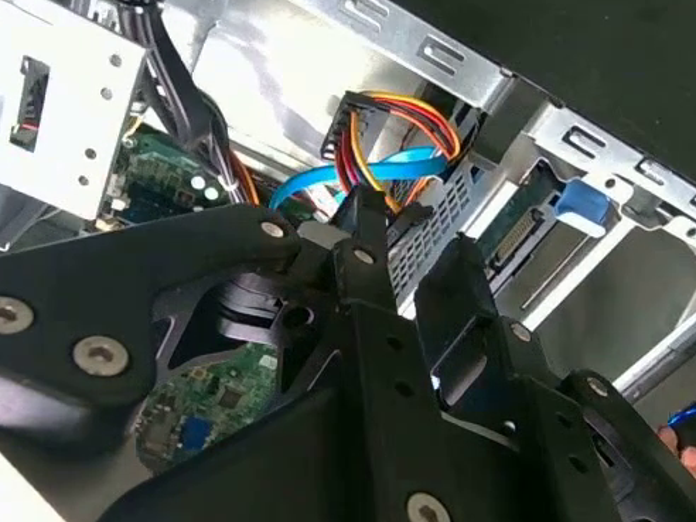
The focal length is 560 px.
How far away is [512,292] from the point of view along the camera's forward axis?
0.203 meters

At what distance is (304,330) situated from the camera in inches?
4.28

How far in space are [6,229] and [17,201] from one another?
0.011 m

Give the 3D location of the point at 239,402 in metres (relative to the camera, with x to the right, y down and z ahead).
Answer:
(-0.086, 0.113, 0.449)

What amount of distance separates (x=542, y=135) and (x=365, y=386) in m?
0.103

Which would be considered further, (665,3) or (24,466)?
(665,3)

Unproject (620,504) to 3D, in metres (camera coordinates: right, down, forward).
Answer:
(0.050, 0.045, 0.100)

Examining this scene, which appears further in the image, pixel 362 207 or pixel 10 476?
pixel 362 207

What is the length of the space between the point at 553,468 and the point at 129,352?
60 millimetres

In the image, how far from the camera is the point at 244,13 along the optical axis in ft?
0.974

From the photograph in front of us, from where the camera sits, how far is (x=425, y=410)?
0.078 meters

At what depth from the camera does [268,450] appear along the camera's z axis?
2.75 inches

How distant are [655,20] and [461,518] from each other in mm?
122

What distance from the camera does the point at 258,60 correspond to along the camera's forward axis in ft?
1.019

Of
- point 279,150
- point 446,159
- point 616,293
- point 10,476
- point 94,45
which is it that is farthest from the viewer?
point 279,150

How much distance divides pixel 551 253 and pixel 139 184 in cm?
24.7

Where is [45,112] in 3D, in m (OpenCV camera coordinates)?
(-0.085, -0.042, 0.161)

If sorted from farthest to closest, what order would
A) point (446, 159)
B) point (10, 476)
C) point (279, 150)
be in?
1. point (279, 150)
2. point (446, 159)
3. point (10, 476)

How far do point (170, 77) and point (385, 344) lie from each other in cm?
14.2

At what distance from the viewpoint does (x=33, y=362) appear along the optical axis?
6.4 centimetres

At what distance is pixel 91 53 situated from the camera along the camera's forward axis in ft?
0.494

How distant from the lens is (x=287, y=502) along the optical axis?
6.5cm

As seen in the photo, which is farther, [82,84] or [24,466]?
[82,84]
